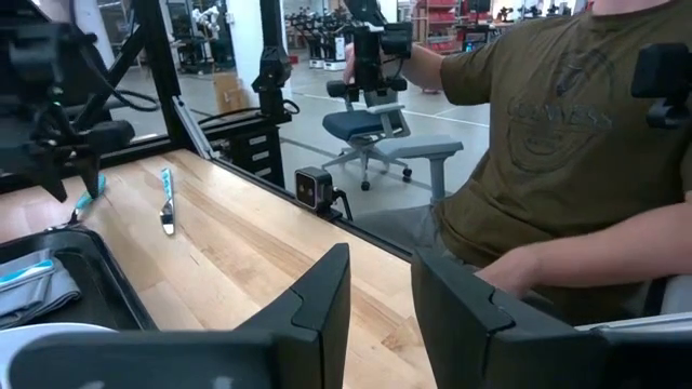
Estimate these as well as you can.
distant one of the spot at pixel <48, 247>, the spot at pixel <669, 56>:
the spot at pixel <48, 247>
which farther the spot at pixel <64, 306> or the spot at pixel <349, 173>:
the spot at pixel <349, 173>
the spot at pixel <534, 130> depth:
476 mm
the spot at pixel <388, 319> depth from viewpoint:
292 mm
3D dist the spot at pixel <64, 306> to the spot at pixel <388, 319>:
291 mm
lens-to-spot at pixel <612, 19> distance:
406 mm
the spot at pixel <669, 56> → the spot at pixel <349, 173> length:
1990 mm
